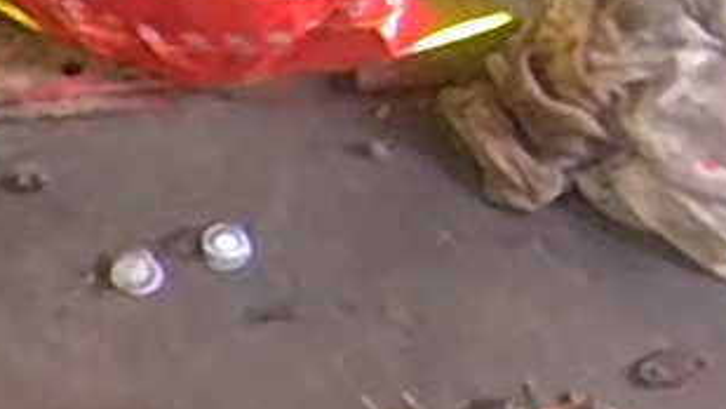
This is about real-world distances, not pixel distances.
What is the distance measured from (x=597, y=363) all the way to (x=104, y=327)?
1.008ft

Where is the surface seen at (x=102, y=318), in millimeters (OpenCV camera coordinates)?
(-160, 71, 979)

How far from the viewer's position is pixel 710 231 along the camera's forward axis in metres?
0.917

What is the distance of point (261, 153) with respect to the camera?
3.337 ft

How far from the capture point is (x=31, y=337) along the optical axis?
981mm

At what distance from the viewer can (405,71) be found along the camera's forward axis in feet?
3.281

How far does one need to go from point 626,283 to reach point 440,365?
12.4 centimetres

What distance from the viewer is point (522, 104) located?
0.953 m

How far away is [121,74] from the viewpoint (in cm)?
104.4

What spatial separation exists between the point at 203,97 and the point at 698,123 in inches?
13.27

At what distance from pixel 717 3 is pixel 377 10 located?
0.210m

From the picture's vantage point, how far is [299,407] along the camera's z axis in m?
0.930

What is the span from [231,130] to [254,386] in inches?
7.23

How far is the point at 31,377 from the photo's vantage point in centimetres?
96.3

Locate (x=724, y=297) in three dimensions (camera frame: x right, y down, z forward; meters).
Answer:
(0.220, 0.057, 0.913)

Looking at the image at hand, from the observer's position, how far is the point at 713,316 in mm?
907

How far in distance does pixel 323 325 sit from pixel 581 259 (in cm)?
16.4

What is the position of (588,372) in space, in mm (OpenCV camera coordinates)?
(135, 101, 905)
